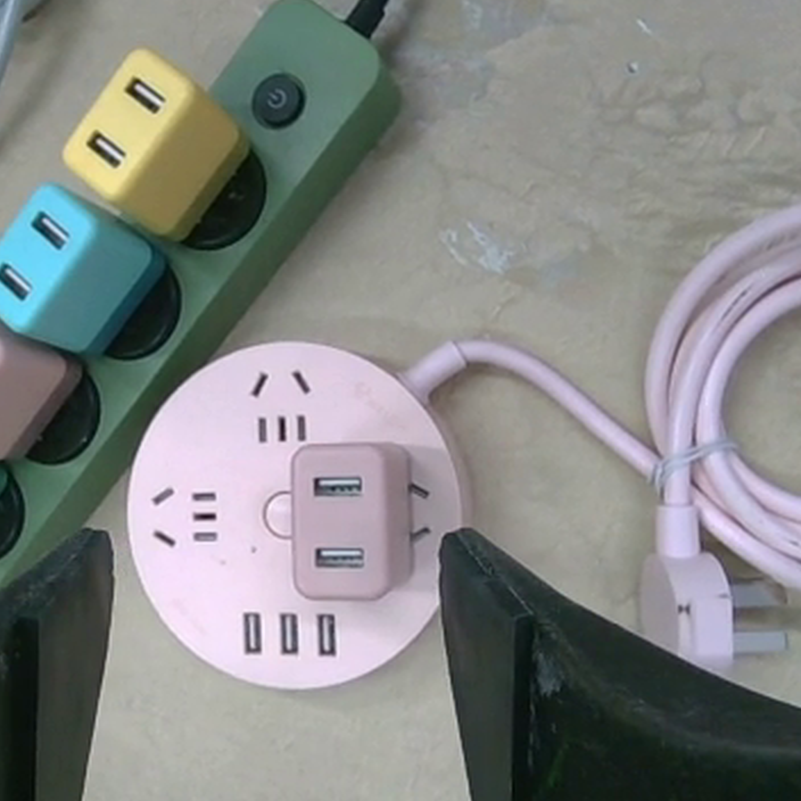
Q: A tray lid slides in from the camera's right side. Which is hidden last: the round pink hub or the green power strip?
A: the round pink hub
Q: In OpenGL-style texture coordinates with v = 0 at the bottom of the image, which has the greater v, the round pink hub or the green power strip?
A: the green power strip
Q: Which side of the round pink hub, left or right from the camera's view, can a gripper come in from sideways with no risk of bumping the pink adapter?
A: left
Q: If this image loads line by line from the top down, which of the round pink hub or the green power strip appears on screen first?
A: the green power strip
